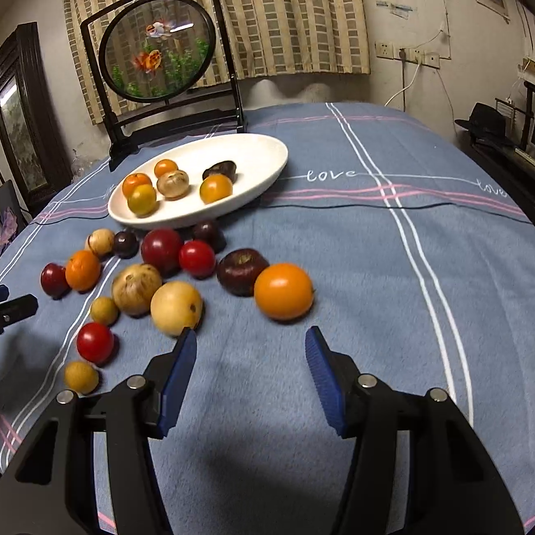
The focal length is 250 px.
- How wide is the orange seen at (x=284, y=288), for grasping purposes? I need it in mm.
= 37
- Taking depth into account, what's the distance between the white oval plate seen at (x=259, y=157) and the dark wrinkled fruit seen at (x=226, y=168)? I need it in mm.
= 73
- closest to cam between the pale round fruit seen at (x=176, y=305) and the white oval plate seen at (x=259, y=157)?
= pale round fruit
